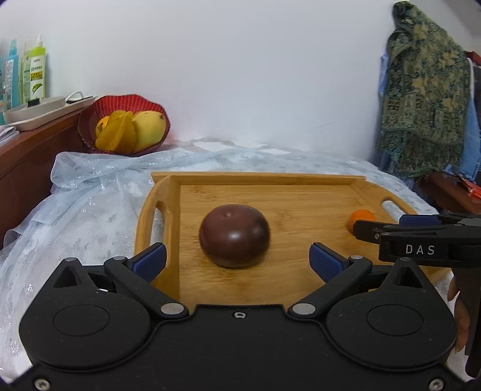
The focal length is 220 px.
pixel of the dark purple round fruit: (234, 236)
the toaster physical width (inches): No toaster visible
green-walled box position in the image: No green-walled box in this image
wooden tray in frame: Yep
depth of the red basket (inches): 19.5
